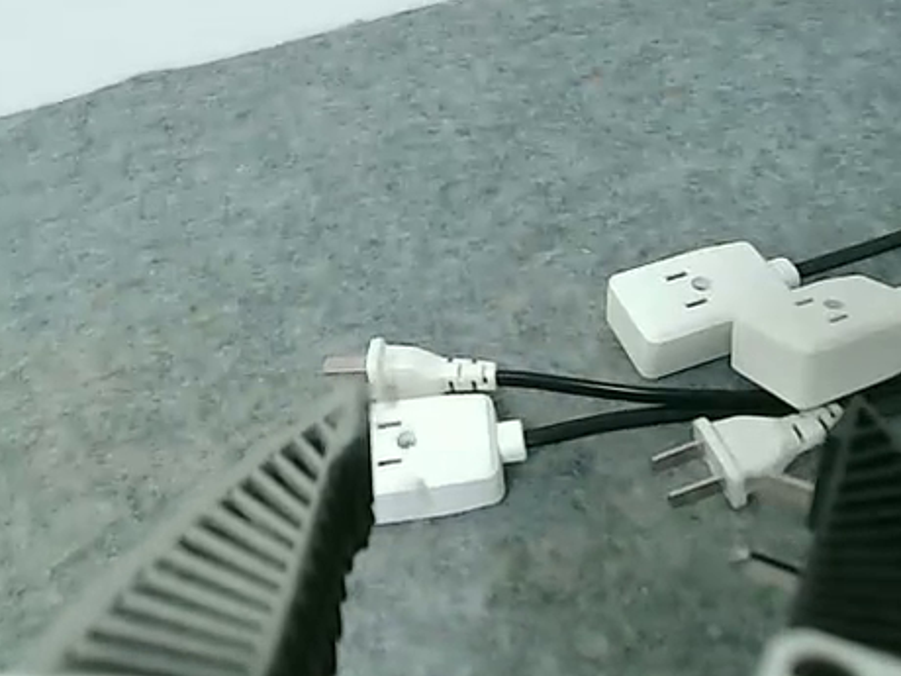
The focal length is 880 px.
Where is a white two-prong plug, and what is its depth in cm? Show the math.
Pixel: (747, 453)
Opposite edges: (744, 416), (753, 492)
Apparent size = sqrt((753 - 744)^2 + (492 - 416)^2) = 77 px
Real size ≈ 2.0 cm
Distance = focal length * real size / apparent size = 880 * 2.0 / 77 = 22.9 cm
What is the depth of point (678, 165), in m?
0.33
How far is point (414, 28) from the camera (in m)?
0.42
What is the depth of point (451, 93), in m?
0.39
